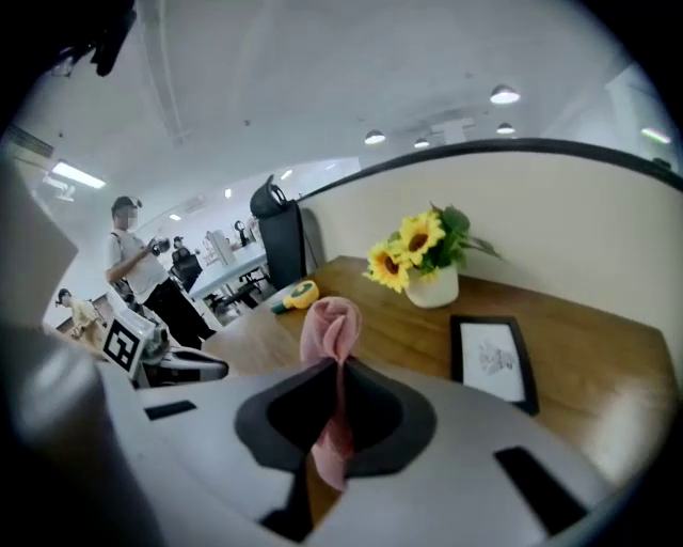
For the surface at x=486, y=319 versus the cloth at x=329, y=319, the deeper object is the surface at x=486, y=319.
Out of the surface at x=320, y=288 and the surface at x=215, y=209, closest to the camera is the surface at x=320, y=288.
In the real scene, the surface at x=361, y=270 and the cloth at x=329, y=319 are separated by 398 millimetres, point to point.
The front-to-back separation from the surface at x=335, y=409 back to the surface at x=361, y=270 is 408 millimetres.
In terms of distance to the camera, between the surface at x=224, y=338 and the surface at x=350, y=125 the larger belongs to the surface at x=350, y=125.
